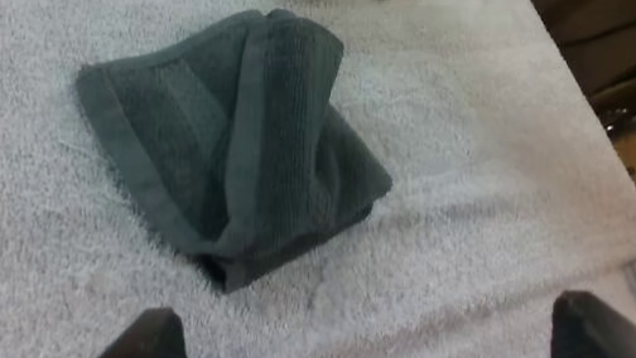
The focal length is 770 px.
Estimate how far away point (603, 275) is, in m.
0.497
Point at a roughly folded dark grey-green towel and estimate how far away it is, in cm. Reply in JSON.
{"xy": [240, 141], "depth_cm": 35.7}
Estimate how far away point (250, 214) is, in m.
0.341
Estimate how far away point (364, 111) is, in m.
0.438
